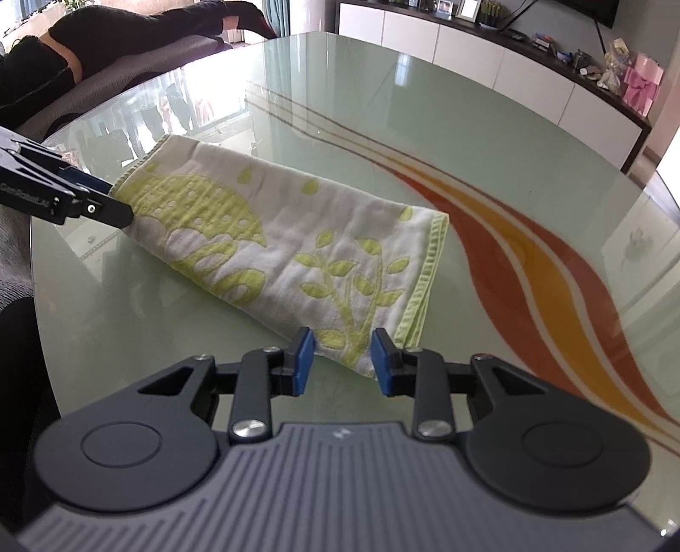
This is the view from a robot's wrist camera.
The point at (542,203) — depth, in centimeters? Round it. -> 29cm, roughly.
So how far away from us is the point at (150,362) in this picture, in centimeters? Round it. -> It's 17cm away.
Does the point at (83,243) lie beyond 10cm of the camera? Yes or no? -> Yes.
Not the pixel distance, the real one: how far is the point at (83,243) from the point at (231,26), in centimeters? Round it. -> They're about 148cm apart.
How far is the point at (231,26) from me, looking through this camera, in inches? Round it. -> Around 44in.
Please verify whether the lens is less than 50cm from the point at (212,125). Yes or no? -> Yes.
